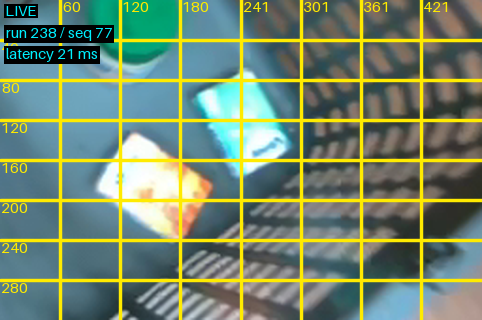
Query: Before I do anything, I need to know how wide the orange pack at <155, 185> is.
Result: Approx. 7.6 cm
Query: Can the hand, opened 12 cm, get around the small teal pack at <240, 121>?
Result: Yes
